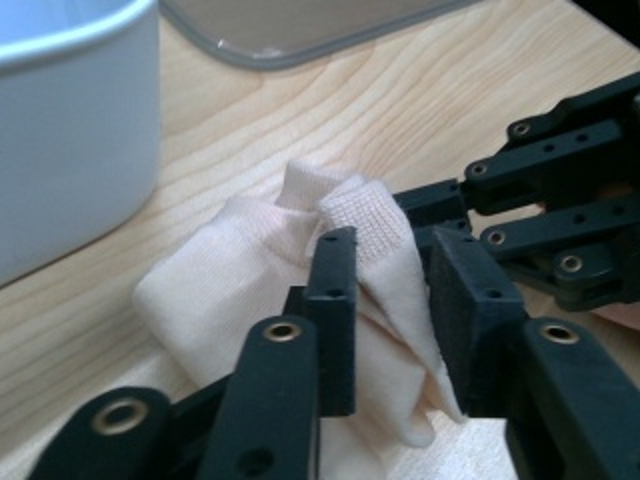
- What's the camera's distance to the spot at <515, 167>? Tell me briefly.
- The z-distance from the camera to the spot at <515, 167> is 139 millimeters.
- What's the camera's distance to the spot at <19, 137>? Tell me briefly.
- The z-distance from the camera to the spot at <19, 137> is 96 millimeters.
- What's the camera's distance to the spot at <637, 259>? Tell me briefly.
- The z-distance from the camera to the spot at <637, 259> is 103 millimeters.
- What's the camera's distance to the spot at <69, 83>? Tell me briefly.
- The z-distance from the camera to the spot at <69, 83> is 94 millimeters.
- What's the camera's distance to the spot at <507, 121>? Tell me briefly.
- The z-distance from the camera to the spot at <507, 121> is 250 millimeters.
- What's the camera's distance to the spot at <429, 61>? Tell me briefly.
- The z-distance from the camera to the spot at <429, 61> is 263 millimeters.
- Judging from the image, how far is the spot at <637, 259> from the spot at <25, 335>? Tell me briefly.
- Taking depth into account, the spot at <637, 259> and the spot at <25, 335> are 168 millimeters apart.
